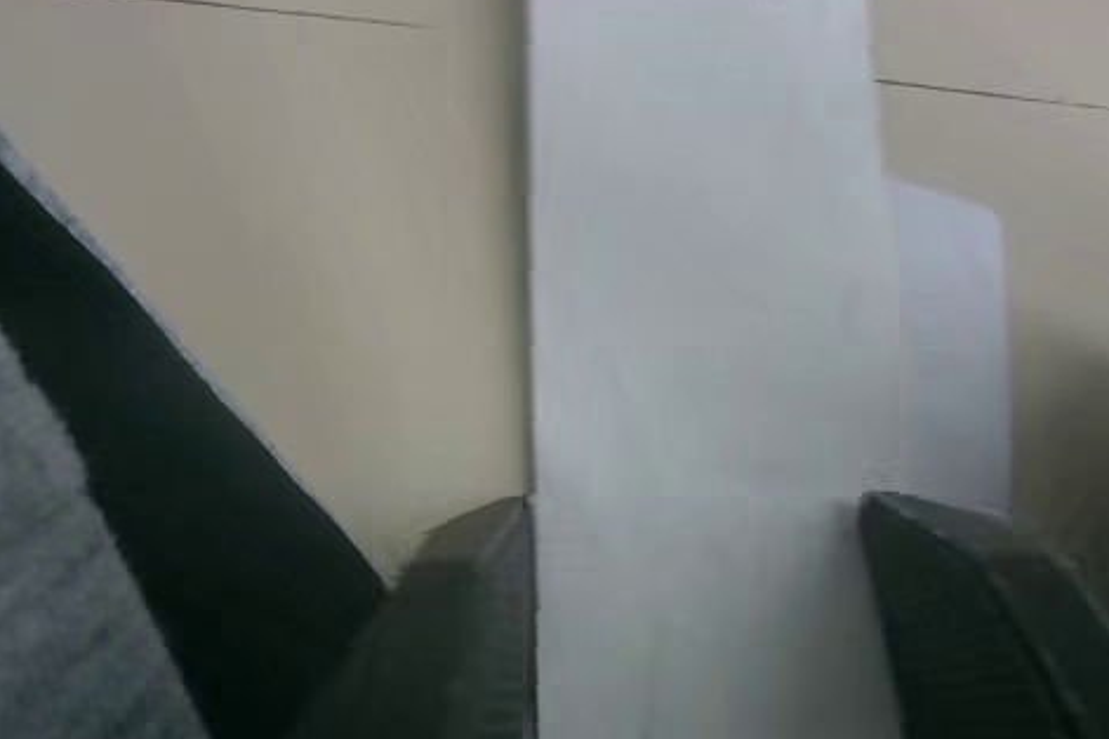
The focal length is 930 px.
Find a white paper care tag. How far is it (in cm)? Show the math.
Location: (716, 264)
Opposite edges: (537, 486), (895, 442)
Span in the image = √((895 - 537)² + (486 - 442)²) = 361 px
Actual span ≈ 4.0 cm
Depth = focal length · actual span / span in the image = 930 · 4.0 / 361 = 10.3 cm
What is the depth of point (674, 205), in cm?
10.9
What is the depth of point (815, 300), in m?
0.108
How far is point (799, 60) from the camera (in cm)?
11.6
